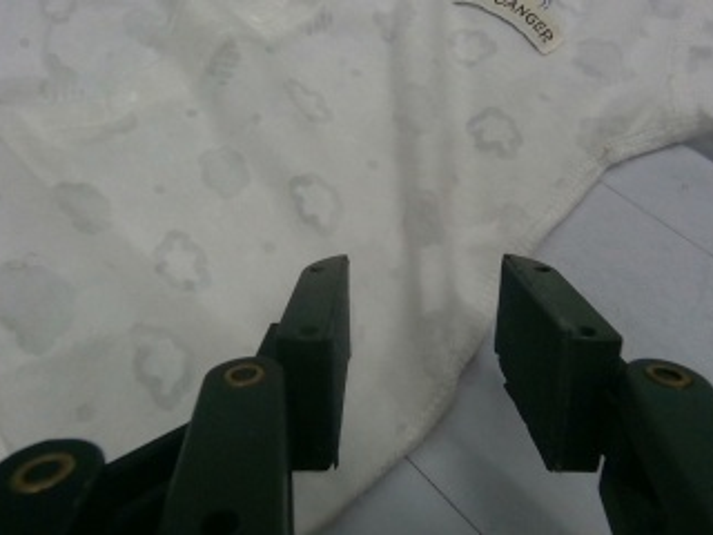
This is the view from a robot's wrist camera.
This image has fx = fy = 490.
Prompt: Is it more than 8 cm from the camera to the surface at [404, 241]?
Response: Yep

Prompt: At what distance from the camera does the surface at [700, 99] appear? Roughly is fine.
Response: 14 cm

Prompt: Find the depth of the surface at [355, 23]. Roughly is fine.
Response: 17 cm

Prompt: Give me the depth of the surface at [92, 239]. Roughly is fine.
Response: 13 cm

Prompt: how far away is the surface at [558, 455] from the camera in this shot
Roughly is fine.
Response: 7 cm

